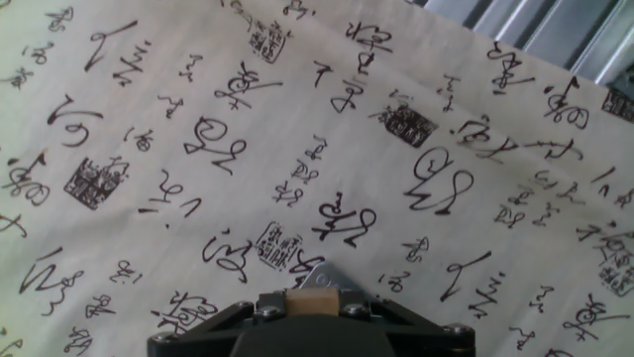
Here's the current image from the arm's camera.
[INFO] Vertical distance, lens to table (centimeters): 32.5
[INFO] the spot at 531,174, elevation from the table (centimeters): 2.5
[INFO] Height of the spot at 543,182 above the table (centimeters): 2.6
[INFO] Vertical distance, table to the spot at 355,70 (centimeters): 3.2
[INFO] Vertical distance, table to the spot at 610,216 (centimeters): 2.6
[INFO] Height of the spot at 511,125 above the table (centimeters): 0.0
